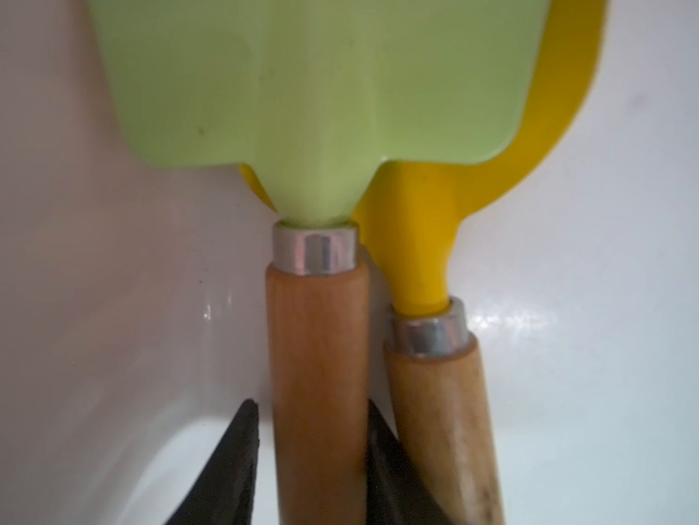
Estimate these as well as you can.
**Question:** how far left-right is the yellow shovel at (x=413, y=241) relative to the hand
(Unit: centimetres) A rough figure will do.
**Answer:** Just about 2cm to the right.

